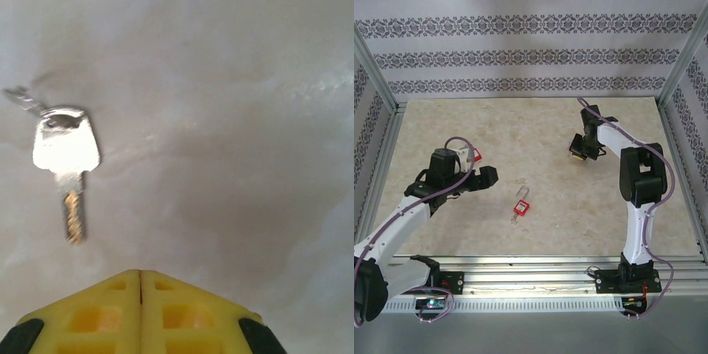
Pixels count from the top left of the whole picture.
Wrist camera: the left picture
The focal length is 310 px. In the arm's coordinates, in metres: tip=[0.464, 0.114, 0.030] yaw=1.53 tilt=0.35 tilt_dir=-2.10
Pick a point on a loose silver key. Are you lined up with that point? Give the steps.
Loose silver key: pixel (66, 149)
Where the gripper would land: (156, 251)
Offset right in the picture ≈ -0.033 m
Offset up in the picture ≈ 0.036 m
Picture right, in the arm's axes = (cos(yaw), sin(yaw)) = (cos(1.53), sin(1.53)) = (0.041, 0.999)
Picture up, in the arm's axes = (-sin(yaw), cos(yaw)) = (-0.999, 0.041)
Move = offset right × picture right + offset up × picture up = -0.033 × (0.041, 0.999) + 0.036 × (-0.999, 0.041) = (-0.037, -0.031) m
Goal = tip + move = (0.464, 0.114) + (-0.037, -0.031) = (0.427, 0.083) m
Distance to move = √((-0.037)² + (-0.031)²) = 0.048 m
Lined up (within 0.02 m)? 0.048 ≥ 0.02, so no
